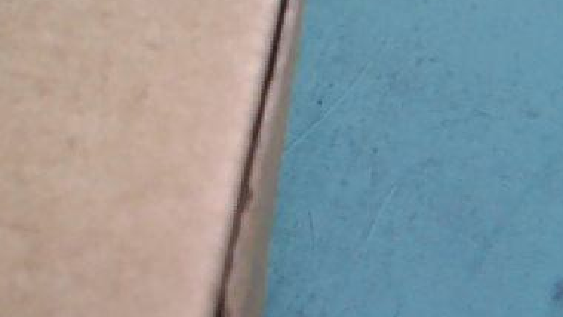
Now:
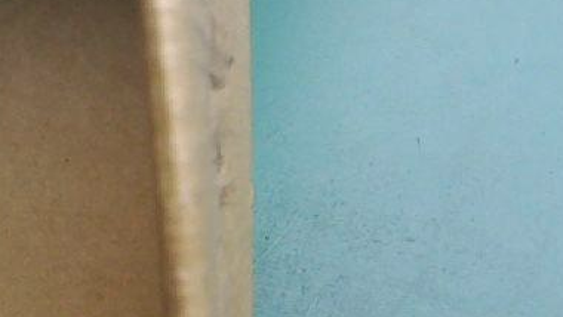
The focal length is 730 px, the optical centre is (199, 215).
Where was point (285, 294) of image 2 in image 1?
[347, 181]
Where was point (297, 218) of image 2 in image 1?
[365, 77]
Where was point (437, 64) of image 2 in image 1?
out of view
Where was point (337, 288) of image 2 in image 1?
[424, 176]
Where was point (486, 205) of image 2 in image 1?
out of view
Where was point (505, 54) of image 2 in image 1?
out of view
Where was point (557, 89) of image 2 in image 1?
out of view
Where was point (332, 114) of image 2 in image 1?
out of view
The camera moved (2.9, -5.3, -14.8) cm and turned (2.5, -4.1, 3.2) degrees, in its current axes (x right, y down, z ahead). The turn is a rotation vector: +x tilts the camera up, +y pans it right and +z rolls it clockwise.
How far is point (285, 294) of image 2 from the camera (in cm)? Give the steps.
Same point in image 1: (347, 181)
Lens distortion: small
Without the rotation = (347, 181) rotated by (-2.5, 4.1, -3.2) degrees = (401, 203)
Disparity in x = 401 - 285 = 116 px
Pixels from centre = 401 - 199 = 202 px
Depth = (focal length · move right - pixels from centre · move ahead) / disparity = (730 · 2.9 - 202 · (-14.8)) / 116 = (2117 - (-2989.6)) / 116 = 5106.6 / 116 = 44.0 cm
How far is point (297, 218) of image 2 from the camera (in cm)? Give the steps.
Same point in image 1: (365, 77)
Lens distortion: small
Without the rotation = (365, 77) rotated by (-2.5, 4.1, -3.2) degrees = (412, 97)
Disparity in y = 97 - 218 = -121 px
Pixels from centre = 97 - 215 = -118 px
Depth = (focal length · move down - pixels from centre · move ahead) / disparity = (730 · (-5.3) - (-118) · (-14.8)) / (-121) = (-3869 - 1746.4) / (-121) = -5615.4 / (-121) = 46.4 cm
